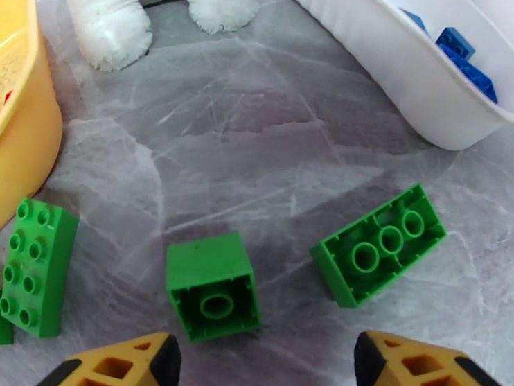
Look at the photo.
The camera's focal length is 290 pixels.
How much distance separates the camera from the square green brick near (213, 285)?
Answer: 0.106 m
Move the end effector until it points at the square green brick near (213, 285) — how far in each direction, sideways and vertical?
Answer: left 0.023 m and up 0.008 m
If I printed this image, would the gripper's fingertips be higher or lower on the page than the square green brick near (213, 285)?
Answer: lower
